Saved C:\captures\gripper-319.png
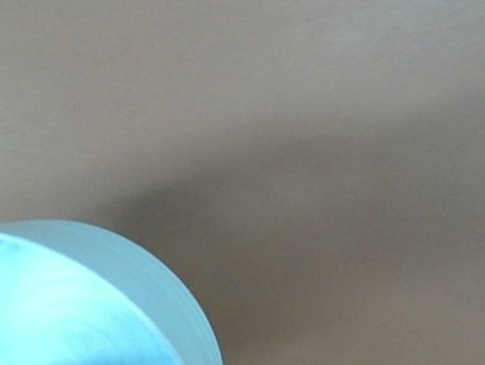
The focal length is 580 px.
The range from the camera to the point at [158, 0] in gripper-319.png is 33.7 centimeters.
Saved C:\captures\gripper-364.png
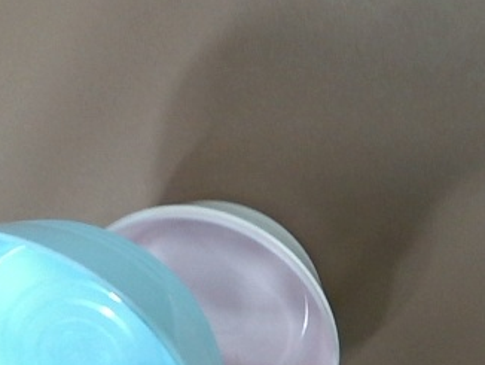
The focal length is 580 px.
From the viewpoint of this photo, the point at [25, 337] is 19.5 centimeters away.
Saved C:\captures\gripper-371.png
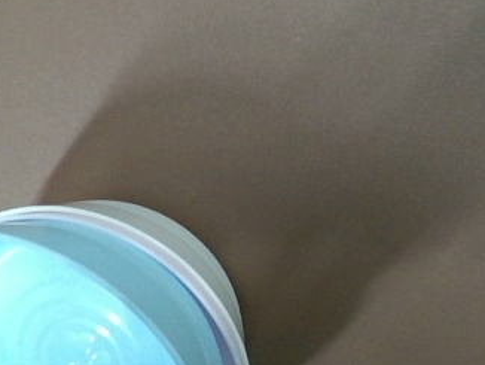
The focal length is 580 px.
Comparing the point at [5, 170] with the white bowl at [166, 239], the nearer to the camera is the white bowl at [166, 239].
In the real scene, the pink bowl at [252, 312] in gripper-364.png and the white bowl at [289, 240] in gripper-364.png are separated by 3.7 centimeters, point to point.
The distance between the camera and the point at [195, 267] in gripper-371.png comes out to 18.8 centimeters.
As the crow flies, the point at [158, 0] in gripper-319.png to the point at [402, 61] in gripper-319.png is 14.3 centimeters.
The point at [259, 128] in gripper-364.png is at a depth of 25.4 centimeters.
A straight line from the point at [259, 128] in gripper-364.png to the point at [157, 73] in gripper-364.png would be 5.2 centimeters long.
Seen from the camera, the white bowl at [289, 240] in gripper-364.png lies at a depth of 25.3 centimeters.
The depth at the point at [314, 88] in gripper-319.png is 33.1 centimeters.
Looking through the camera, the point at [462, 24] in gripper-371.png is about 17.9 centimeters away.
